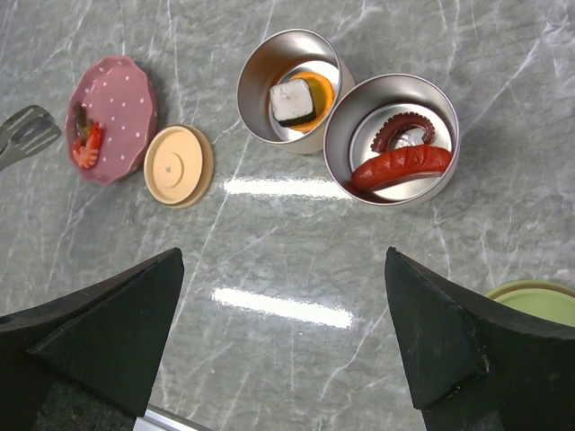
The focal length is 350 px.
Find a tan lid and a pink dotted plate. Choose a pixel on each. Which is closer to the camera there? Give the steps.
Tan lid: pixel (174, 163), depth ~ 47.7 cm
Pink dotted plate: pixel (114, 90), depth ~ 54.1 cm
Depths: 47.7 < 54.1
Answer: tan lid
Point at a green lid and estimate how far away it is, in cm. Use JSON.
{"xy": [550, 301], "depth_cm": 29.3}
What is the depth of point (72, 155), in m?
0.559
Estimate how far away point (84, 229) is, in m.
0.574
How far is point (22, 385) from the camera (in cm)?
6.4
